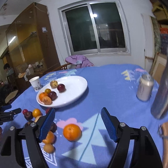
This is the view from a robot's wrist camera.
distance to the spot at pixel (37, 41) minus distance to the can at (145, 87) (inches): 31.2
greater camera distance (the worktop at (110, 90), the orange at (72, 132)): worktop
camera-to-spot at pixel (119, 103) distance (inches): 10.4
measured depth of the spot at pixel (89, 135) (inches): 7.2
